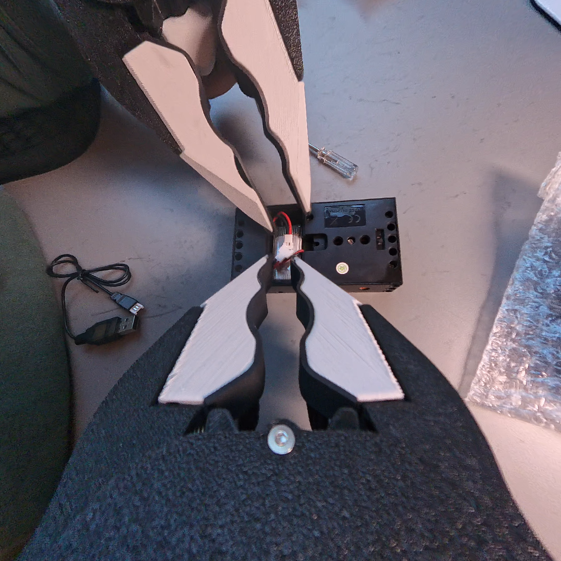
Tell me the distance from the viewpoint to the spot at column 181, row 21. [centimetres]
11.6cm
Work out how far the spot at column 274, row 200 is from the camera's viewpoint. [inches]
7.6in
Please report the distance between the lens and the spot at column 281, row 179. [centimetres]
19.5cm
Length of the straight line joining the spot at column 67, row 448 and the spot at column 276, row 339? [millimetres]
165mm
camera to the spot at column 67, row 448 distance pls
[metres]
0.171m
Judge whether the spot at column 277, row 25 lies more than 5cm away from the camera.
yep
